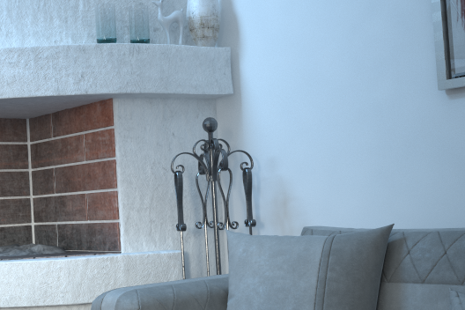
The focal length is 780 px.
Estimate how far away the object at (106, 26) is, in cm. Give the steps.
Edge pixels: (105, 4), (106, 42)
Actual size ≈ 17.5 cm
Size in the image = √((106 - 105)² + (42 - 4)²) = 38 px
Distance from the camera = focal length × actual size / size in the image = 780 × 17.5 / 38 = 359.2 cm
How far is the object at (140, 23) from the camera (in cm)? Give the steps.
Edge pixels: (139, 4), (141, 43)
Actual size ≈ 17.8 cm
Size in the image = √((141 - 139)² + (43 - 4)²) = 39 px
Distance from the camera = focal length × actual size / size in the image = 780 × 17.8 / 39 = 356.0 cm
